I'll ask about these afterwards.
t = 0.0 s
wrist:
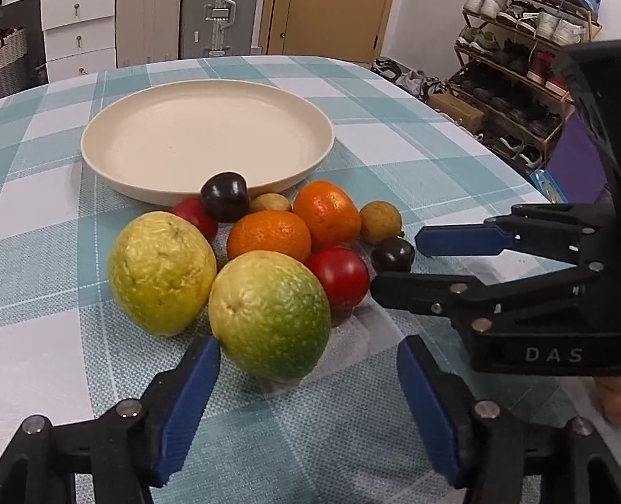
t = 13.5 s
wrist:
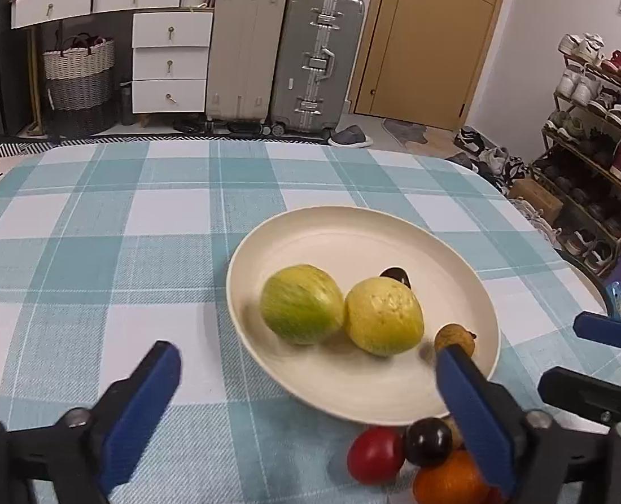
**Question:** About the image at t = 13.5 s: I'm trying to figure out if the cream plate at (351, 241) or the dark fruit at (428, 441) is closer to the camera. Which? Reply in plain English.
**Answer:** The dark fruit is nearer the lens.

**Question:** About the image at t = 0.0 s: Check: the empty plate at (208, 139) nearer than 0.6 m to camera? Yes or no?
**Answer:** Yes.

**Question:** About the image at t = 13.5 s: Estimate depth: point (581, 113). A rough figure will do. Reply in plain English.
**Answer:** Looks like 1.5 m.

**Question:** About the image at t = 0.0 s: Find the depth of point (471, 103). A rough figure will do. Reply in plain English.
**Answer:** Estimated at 1.8 m.

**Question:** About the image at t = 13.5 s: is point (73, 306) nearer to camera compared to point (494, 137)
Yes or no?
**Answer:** Yes.

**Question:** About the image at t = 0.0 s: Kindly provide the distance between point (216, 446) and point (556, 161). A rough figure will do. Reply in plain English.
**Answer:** My estimate is 1.9 m.

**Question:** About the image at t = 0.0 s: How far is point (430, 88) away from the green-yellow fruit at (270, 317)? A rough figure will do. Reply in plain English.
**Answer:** About 2.4 m.

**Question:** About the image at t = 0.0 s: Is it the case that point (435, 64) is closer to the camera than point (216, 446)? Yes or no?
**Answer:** No.

